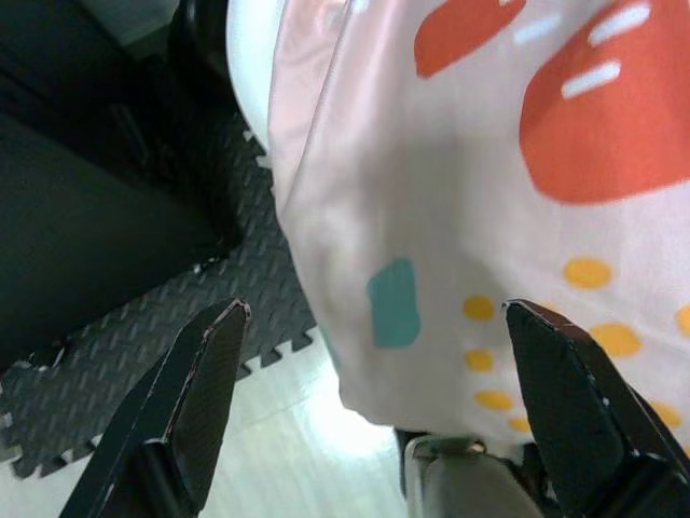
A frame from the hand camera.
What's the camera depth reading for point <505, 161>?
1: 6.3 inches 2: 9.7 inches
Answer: 1
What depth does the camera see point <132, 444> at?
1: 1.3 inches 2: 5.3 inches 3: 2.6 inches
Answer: 3
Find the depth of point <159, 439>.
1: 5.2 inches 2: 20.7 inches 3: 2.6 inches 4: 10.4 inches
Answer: 3
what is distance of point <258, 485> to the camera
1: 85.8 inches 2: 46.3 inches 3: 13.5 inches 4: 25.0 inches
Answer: 4
